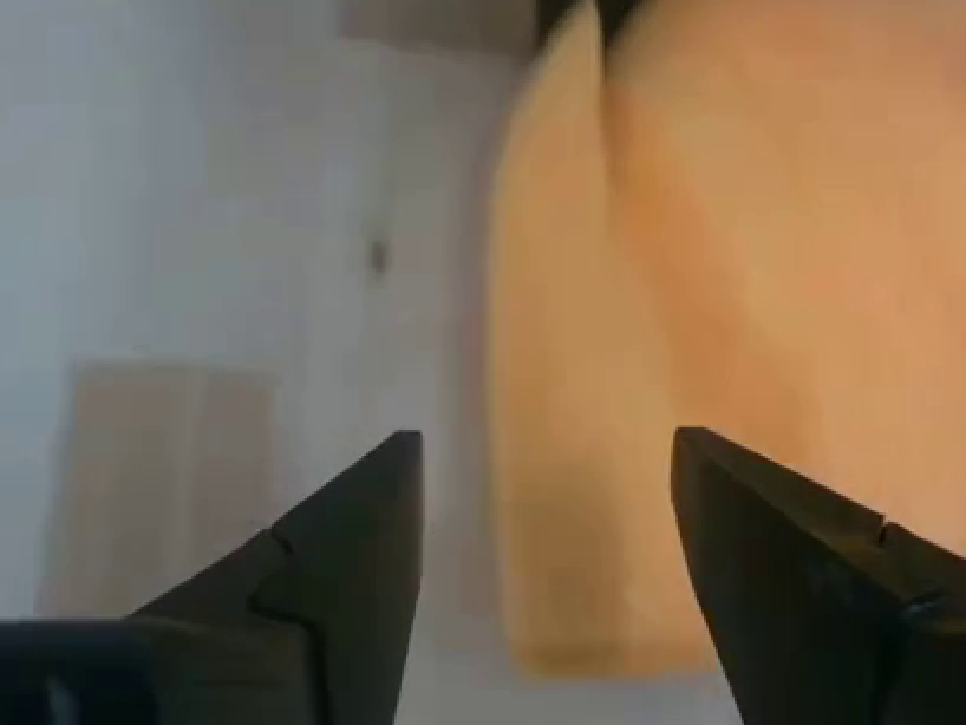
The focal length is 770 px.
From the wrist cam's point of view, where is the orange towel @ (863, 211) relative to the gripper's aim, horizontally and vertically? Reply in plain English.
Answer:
To aim the arm at the orange towel @ (863, 211), jog it 0.081 m right and 0.018 m up.
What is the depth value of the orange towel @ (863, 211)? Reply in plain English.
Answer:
Relative to the camera, the orange towel @ (863, 211) sits at a depth of 0.180 m.
